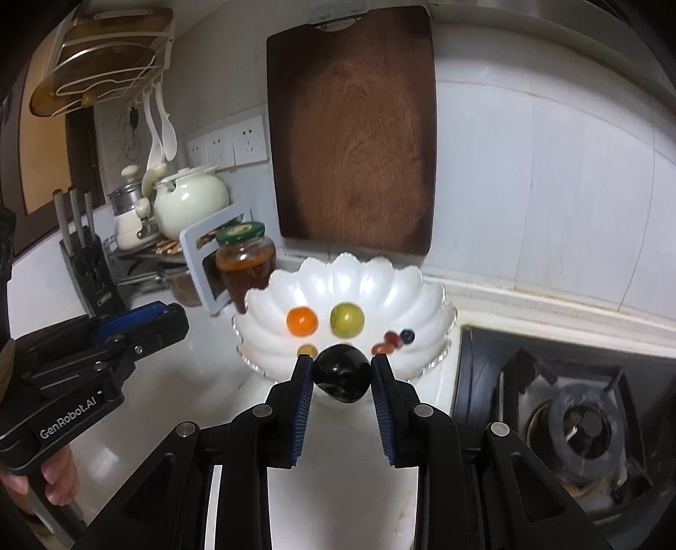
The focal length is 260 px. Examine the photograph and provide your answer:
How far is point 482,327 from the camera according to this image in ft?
1.188

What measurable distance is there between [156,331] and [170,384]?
10.43 inches

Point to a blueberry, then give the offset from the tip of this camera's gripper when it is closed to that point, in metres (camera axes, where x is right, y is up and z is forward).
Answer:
(407, 336), offset (0.086, -0.026, 0.209)

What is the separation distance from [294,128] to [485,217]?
327 millimetres

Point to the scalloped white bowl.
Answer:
[296, 288]

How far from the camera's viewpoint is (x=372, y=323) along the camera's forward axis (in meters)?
0.394

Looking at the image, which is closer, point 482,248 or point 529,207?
point 529,207

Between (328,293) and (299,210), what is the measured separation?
152 millimetres

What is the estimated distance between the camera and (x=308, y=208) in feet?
1.376

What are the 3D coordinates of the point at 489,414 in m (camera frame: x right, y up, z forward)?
(0.168, -0.141, 0.237)

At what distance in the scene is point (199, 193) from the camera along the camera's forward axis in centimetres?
39.4

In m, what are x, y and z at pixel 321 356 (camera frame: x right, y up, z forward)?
(-0.010, -0.032, 0.122)

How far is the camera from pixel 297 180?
15.76 inches

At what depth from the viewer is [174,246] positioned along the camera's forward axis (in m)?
0.407

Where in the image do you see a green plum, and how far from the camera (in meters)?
(347,320), 0.343 meters

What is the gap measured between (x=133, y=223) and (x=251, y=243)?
328mm

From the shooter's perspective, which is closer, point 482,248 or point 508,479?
point 508,479

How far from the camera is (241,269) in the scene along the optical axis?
0.375m

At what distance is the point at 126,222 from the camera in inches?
16.27

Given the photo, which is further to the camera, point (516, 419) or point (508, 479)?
point (516, 419)
